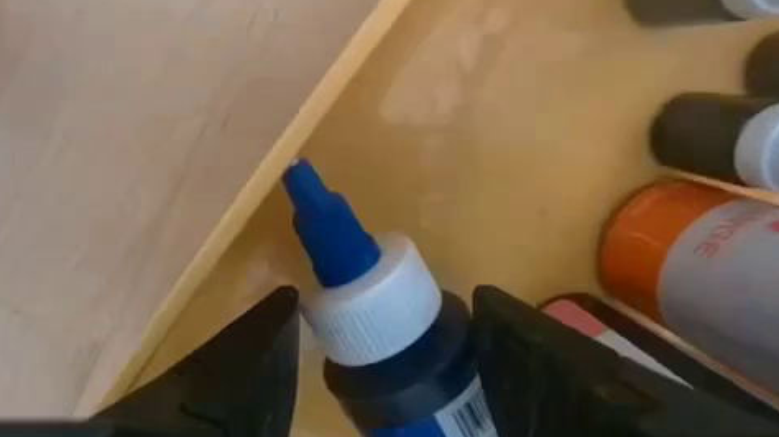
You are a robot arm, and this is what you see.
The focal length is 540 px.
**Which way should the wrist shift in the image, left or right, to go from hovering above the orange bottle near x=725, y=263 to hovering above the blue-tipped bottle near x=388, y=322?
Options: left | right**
left

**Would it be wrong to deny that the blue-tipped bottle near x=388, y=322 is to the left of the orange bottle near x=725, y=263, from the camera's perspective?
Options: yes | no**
yes

